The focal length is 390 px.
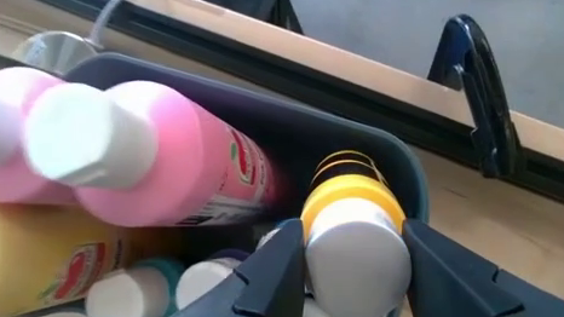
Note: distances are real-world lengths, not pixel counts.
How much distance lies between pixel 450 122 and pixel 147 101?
0.576 feet

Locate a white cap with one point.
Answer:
[349, 246]

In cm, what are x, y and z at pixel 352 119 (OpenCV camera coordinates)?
(4.6, -2.5, 25.1)

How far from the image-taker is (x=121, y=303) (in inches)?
6.52

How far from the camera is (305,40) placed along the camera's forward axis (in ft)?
0.880

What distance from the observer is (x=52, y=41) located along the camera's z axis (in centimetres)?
29.5

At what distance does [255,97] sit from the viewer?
0.621ft

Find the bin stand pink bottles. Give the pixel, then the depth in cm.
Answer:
(156, 156), 12.5 cm

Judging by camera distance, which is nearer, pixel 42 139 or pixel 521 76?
pixel 42 139

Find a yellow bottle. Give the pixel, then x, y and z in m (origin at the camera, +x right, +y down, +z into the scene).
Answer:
(10, 251), at (-0.096, 0.033, 0.149)

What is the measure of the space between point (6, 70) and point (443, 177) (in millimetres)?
221

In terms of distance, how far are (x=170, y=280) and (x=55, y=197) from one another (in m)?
0.059

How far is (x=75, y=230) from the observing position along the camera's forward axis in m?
0.177

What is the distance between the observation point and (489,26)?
1.061 meters

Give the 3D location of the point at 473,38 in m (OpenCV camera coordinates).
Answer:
(0.100, -0.063, 0.196)

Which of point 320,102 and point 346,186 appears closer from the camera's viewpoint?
point 346,186

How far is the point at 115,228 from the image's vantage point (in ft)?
0.657

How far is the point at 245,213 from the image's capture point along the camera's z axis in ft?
0.616

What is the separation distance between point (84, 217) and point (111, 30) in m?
0.179
